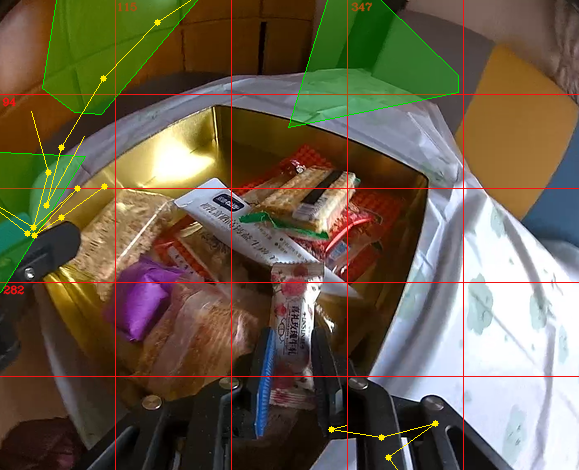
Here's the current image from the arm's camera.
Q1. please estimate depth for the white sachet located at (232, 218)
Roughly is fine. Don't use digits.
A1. one hundred eighty millimetres

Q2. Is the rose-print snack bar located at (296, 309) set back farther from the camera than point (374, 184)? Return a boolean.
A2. false

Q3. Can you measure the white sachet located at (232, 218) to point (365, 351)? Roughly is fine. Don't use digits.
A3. one hundred twenty-six millimetres

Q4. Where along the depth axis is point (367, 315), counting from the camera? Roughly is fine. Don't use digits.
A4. one hundred sixty millimetres

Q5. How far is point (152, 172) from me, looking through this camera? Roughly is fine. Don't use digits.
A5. two hundred fifty-eight millimetres

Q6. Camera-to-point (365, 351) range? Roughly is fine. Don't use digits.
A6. one hundred twenty-six millimetres

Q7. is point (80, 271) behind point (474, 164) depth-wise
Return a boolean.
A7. false

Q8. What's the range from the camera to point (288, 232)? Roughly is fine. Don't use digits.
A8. one hundred sixty-three millimetres

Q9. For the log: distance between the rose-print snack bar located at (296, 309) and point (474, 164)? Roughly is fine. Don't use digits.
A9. eight hundred eighty-one millimetres

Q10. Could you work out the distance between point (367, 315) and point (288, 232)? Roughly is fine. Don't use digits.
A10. seventy-seven millimetres

